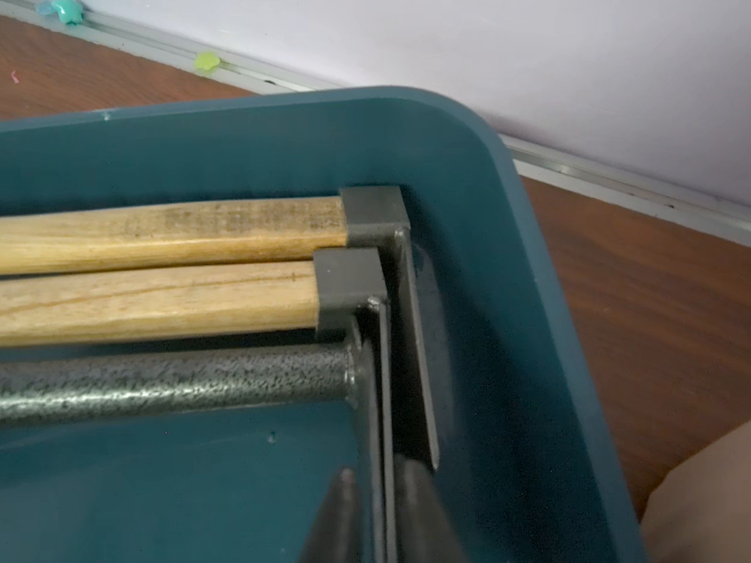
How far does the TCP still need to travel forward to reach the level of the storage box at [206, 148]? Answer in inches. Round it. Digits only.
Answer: 5
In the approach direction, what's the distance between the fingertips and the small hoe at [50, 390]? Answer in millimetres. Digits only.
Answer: 47
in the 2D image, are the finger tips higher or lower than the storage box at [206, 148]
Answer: lower
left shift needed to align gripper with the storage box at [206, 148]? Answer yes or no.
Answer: yes
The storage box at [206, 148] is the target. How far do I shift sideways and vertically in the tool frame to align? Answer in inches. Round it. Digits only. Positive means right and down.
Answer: (-3, -2)
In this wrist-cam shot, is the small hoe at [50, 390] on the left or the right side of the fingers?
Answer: left
